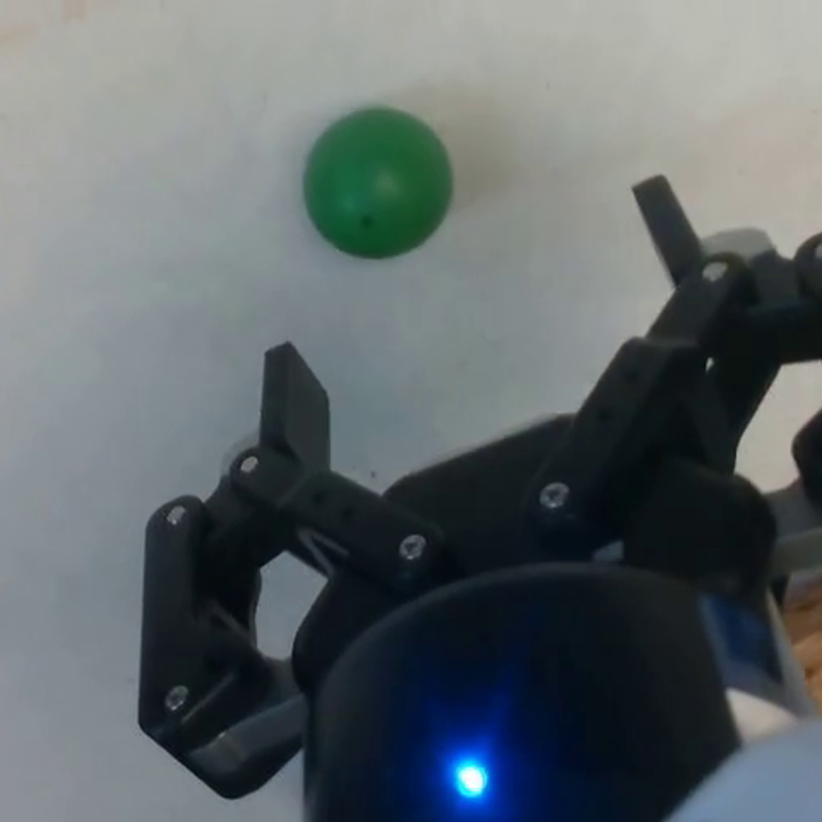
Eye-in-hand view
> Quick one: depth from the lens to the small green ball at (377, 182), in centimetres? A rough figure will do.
Roughly 29 centimetres from the viewpoint.
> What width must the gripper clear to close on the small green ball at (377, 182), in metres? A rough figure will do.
Looks like 0.04 metres.
